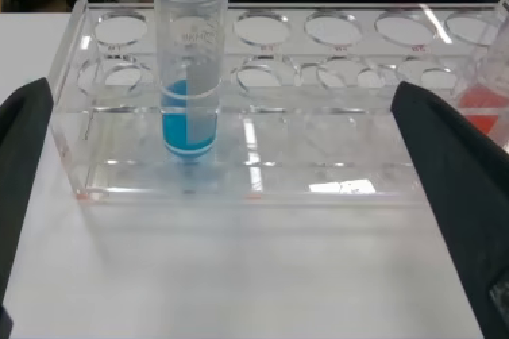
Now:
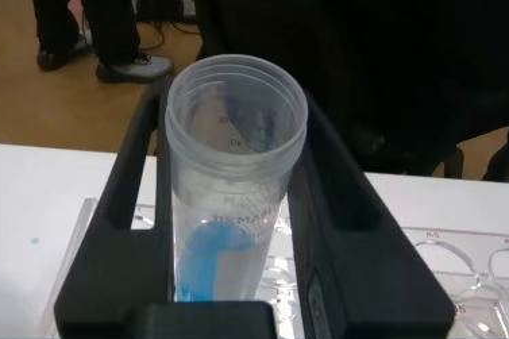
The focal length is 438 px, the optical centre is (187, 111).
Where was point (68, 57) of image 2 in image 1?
[34, 4]
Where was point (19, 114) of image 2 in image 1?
out of view
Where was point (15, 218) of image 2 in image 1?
[3, 67]
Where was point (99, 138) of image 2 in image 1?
hidden
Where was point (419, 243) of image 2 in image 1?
[383, 59]
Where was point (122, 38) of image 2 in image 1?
out of view
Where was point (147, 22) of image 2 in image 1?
out of view
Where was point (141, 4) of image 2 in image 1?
out of view
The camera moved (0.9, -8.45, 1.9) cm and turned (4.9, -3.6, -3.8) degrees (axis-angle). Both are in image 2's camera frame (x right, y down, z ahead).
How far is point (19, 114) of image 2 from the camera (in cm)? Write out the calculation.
Match in image 1: out of view, so can't triangulate
Depth by eye ≈ 144.8 cm
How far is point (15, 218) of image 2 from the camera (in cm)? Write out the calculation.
Match in image 1: (3, 67)
Lens distortion: small
Corrected for the turn = (3, 67) rotated by (-4.9, 3.6, 3.8) degrees = (38, 94)
Disparity in y = 94 − 218 = -124 px
Pixels from centre = 94 − 111 = -17 px
Depth = (focal length × move down − pixels from centre × move ahead) / disparity = (438 × (-8.45) − (-17) × 1.9) / (-124) = (-3701.1 − (-32.3)) / (-124) = -3668.8 / (-124) = 29.6 cm
